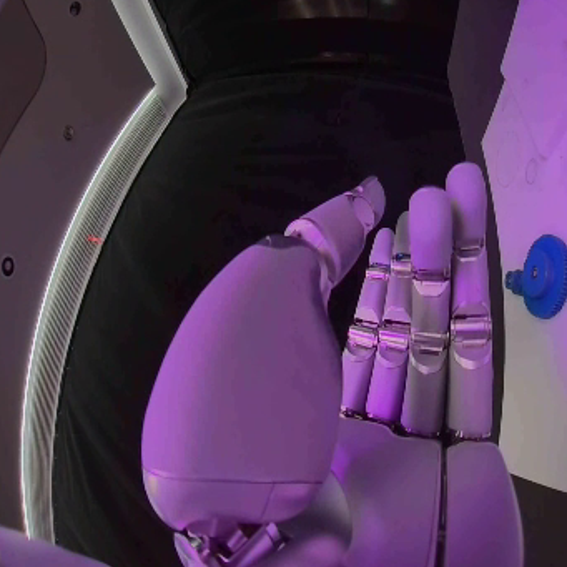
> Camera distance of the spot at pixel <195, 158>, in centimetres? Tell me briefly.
The range from the camera to the spot at pixel <195, 158> is 114.4 centimetres.
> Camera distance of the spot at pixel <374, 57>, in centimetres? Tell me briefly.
The range from the camera to the spot at pixel <374, 57> is 94.0 centimetres.
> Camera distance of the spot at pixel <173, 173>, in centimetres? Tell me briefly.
The range from the camera to the spot at pixel <173, 173> is 117.8 centimetres.
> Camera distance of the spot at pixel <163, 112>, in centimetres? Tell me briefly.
The range from the camera to the spot at pixel <163, 112> is 149.2 centimetres.
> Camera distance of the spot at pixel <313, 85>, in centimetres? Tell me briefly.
The range from the camera to the spot at pixel <313, 85> is 102.7 centimetres.
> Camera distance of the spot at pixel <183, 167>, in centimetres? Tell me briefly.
The range from the camera to the spot at pixel <183, 167> is 116.0 centimetres.
